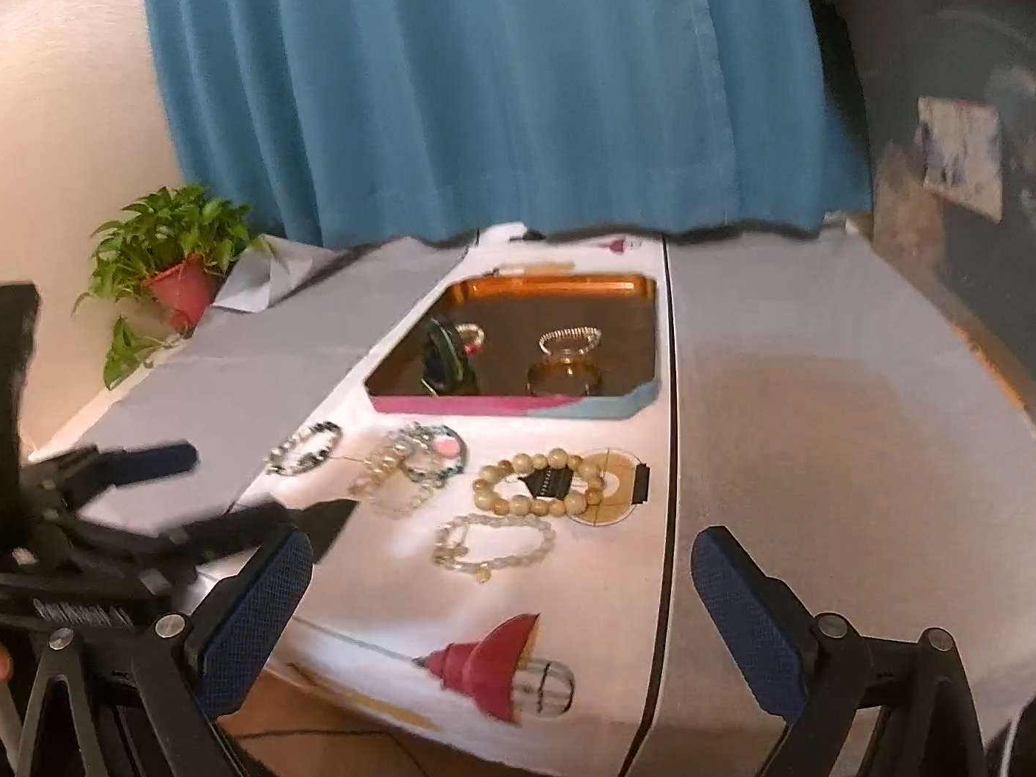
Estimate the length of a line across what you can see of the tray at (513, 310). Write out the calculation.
True span ~ 25.7 cm
Opposite edges: (395, 346), (656, 346)
Apparent span = 656 - 395 = 261 px
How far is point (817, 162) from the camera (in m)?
0.461
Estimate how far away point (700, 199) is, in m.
0.542
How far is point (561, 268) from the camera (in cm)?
59.7
